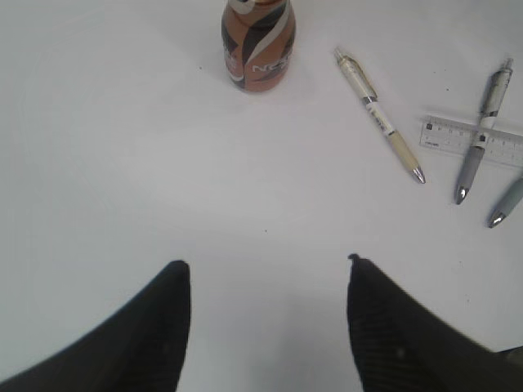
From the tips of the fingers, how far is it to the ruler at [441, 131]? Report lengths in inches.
12in from the fingertips.
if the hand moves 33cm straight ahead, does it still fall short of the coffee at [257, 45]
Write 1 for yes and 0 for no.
0
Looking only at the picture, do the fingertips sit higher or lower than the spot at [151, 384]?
In the picture, the fingertips appear higher than the spot at [151, 384].
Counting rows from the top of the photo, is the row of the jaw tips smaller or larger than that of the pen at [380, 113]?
The row number is larger for the jaw tips.
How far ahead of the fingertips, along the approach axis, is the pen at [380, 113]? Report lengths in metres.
Approximately 0.27m.
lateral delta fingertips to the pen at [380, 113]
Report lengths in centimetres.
Something like 10cm to the right.
